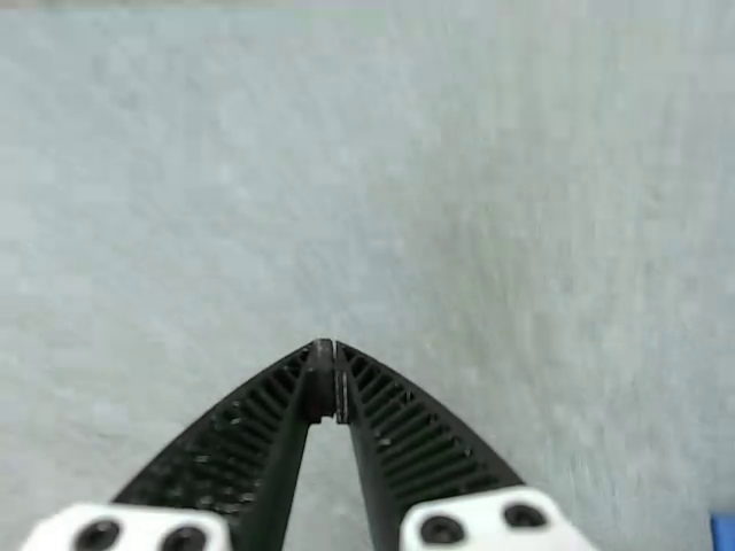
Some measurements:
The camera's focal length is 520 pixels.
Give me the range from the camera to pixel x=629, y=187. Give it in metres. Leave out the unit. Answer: 0.362
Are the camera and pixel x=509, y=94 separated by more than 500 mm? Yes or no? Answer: no
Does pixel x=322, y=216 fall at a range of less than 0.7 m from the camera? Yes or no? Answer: yes
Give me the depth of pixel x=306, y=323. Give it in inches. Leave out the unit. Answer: 12.3
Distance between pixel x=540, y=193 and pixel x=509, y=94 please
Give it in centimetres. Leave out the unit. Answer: 7.5
